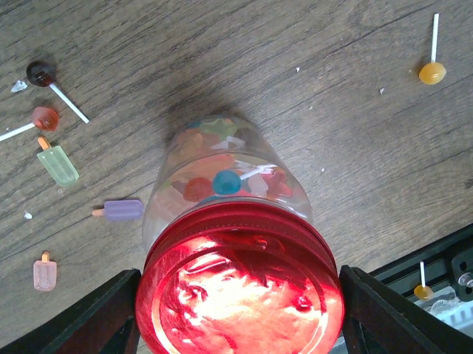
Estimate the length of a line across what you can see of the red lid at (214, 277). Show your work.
Actual span ≈ 5.4 cm
Opposite edges: (142, 277), (337, 277)
Apparent span = 337 - 142 = 195 px
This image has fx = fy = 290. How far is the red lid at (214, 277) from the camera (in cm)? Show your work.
Depth = focal length · actual span / apparent span = 290 · 5.4 / 195 = 8.0 cm
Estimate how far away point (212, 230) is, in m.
0.077
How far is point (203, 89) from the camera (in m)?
0.187
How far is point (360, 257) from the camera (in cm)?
26.2
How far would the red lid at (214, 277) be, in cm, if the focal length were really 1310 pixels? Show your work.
Depth = focal length · actual span / apparent span = 1310 · 5.4 / 195 = 36.3 cm
